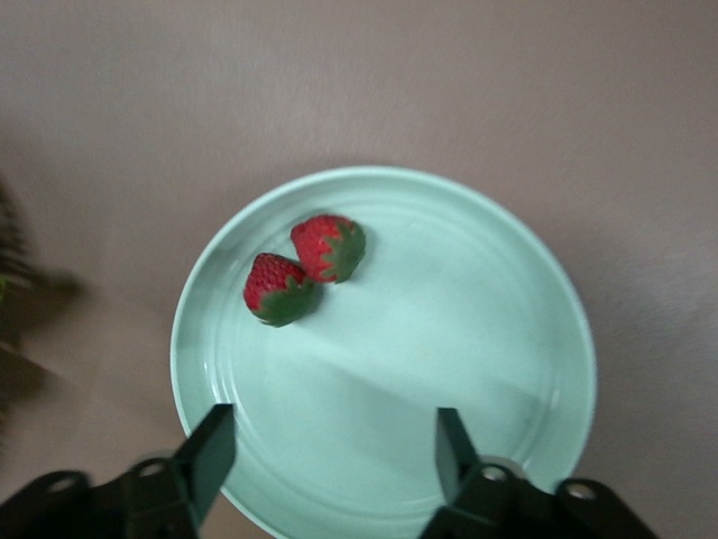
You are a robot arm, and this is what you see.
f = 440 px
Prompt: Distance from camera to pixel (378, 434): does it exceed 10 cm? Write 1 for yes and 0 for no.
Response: 1

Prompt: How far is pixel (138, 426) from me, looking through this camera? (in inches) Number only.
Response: 10.1

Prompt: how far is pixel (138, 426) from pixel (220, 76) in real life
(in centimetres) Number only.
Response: 20.2

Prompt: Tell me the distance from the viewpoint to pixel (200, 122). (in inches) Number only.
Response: 8.6

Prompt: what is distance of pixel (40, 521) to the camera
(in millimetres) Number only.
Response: 90

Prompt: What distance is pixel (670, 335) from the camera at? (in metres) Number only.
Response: 0.204

